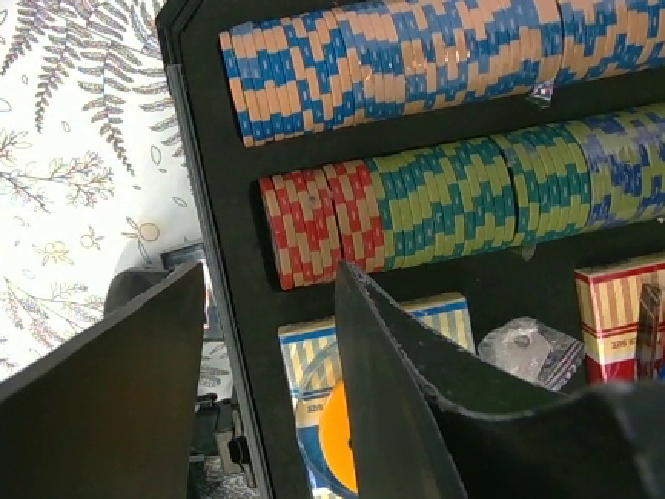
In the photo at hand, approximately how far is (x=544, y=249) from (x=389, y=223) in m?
0.06

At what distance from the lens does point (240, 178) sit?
0.666ft

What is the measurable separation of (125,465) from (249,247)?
144mm

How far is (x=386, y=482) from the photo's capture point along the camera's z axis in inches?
3.31

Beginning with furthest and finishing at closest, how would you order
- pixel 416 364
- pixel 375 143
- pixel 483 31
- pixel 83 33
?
pixel 83 33 → pixel 375 143 → pixel 483 31 → pixel 416 364

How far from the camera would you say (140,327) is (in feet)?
0.32

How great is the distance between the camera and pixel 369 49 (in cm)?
18.3

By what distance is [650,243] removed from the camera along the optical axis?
22.1 cm

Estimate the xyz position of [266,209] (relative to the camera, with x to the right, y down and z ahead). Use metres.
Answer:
(-0.022, -0.013, 0.198)

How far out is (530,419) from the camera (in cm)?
4.4

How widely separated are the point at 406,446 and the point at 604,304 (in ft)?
0.54

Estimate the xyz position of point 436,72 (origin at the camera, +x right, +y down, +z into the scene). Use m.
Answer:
(0.032, -0.055, 0.188)

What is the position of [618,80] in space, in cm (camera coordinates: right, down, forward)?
(9.7, -5.8, 20.9)

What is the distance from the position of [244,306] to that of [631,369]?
13.6 centimetres

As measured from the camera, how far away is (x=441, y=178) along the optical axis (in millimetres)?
195

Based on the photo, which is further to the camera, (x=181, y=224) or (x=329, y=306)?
(x=181, y=224)

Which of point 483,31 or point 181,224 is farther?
point 181,224

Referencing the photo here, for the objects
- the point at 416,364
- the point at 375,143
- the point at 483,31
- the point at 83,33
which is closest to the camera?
the point at 416,364

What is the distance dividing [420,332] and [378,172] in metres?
0.10

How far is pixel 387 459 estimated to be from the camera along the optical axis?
0.270 ft

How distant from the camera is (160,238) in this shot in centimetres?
25.6

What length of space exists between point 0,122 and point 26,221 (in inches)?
1.73

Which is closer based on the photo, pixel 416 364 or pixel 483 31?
pixel 416 364
